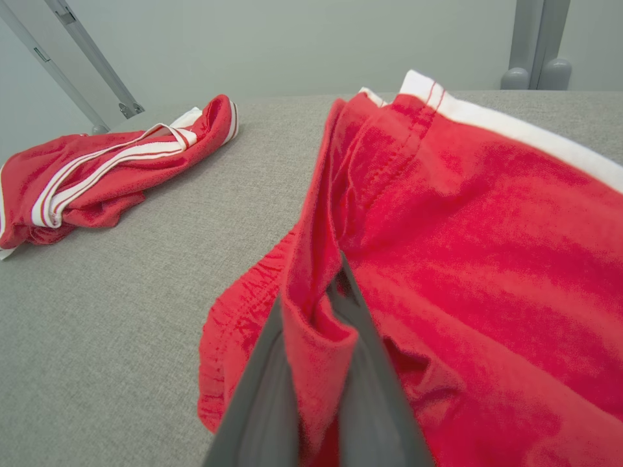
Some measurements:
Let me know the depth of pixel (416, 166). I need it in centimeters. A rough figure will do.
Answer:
I'd say 13 cm.
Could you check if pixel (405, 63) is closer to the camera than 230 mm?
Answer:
No.
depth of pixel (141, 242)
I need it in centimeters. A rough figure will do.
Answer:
Its depth is about 25 cm.
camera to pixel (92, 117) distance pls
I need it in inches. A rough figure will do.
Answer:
It's roughly 33 in from the lens.
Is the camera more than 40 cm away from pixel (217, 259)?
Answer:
No.
